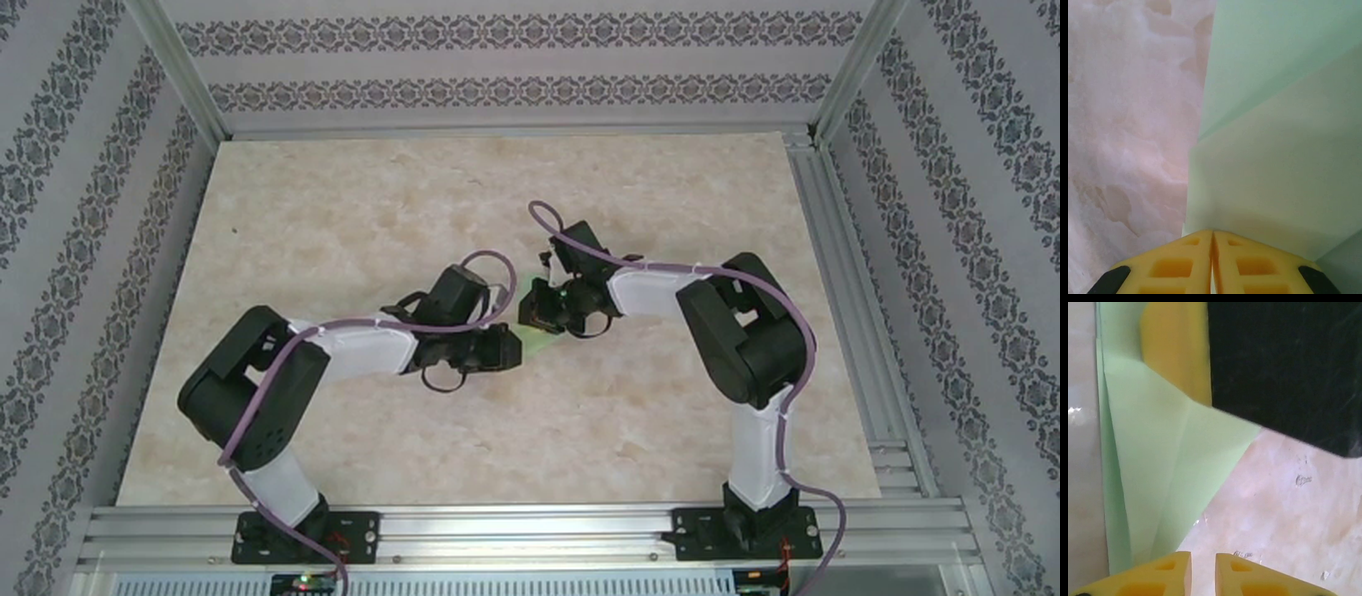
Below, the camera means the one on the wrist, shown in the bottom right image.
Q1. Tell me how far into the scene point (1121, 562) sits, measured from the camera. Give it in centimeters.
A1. 9.4 centimeters

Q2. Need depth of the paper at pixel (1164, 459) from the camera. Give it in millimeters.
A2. 101 millimeters

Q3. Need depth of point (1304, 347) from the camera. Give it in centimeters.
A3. 5.0 centimeters

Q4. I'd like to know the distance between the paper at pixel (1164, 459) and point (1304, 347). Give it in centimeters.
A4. 6.5 centimeters

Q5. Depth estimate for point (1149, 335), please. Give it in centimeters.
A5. 8.3 centimeters

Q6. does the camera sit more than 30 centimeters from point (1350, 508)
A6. No

